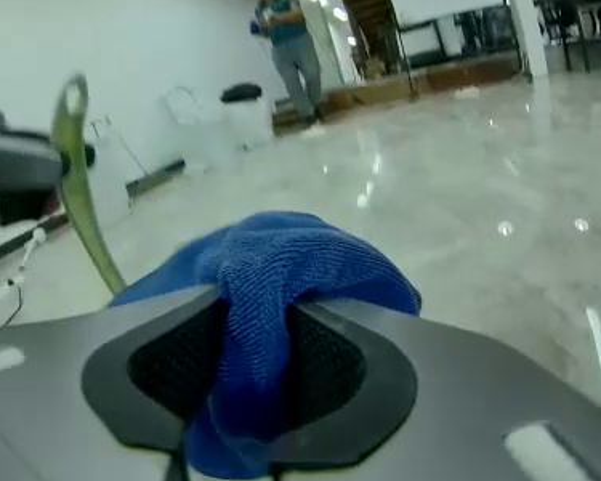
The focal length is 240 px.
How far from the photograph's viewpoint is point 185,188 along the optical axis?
1391mm

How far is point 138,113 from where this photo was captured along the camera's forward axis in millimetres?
1655

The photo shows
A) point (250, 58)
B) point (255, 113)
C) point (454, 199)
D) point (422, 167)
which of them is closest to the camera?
point (454, 199)

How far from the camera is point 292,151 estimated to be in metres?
1.533

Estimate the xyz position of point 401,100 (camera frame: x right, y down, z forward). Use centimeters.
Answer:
(122.3, -151.1, 240.4)

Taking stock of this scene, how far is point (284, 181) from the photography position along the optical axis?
1.051 metres

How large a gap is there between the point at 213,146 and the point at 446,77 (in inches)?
104.11

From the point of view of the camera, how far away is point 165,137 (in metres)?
1.965

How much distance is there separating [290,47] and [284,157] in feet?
4.368

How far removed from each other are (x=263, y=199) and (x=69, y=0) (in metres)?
2.396

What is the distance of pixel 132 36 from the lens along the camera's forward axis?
1.349 m

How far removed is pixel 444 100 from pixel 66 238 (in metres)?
2.991

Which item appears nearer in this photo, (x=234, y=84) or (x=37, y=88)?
(x=37, y=88)

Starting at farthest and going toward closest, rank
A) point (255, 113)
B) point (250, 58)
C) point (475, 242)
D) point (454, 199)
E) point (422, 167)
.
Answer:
point (250, 58)
point (255, 113)
point (422, 167)
point (454, 199)
point (475, 242)

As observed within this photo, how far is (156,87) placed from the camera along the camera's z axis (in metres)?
1.734

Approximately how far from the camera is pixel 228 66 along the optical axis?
2.486m

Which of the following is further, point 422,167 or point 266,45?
point 266,45

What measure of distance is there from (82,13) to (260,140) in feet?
6.831

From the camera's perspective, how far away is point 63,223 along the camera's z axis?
4.175 feet

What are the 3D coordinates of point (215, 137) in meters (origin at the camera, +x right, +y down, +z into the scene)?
(-0.625, -0.749, 1.593)

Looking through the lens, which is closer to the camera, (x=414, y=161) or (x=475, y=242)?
(x=475, y=242)

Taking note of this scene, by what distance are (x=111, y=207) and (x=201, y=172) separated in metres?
0.720

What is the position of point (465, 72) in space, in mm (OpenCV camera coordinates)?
(1934, -1664, 2050)
